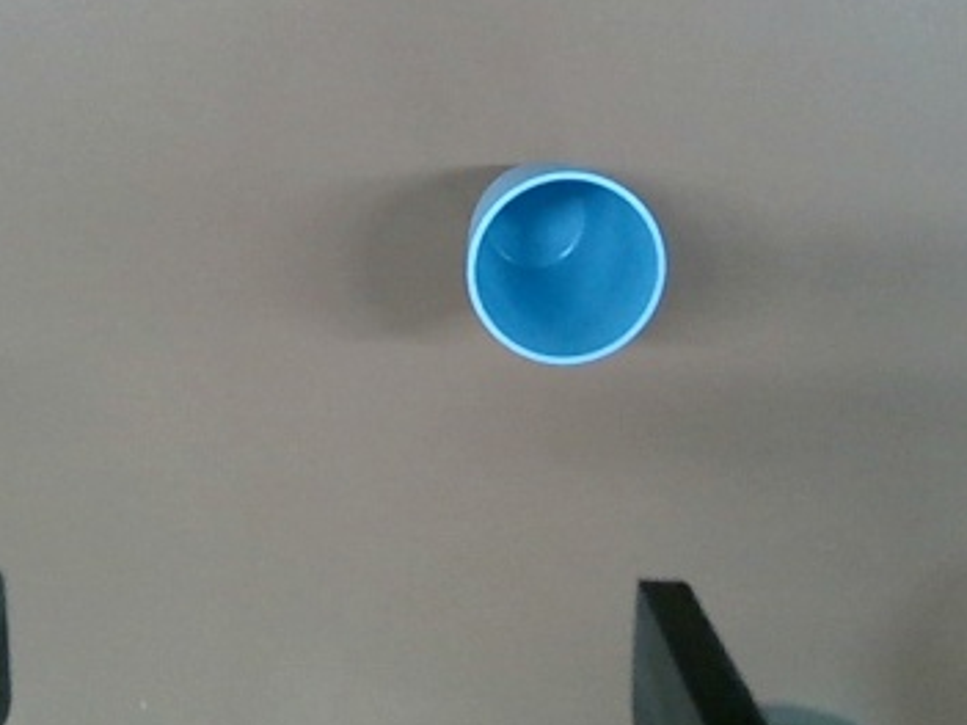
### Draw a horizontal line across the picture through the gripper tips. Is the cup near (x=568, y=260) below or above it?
Above.

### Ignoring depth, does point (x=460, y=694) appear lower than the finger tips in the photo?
Yes.

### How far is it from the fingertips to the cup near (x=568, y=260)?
363 millimetres.

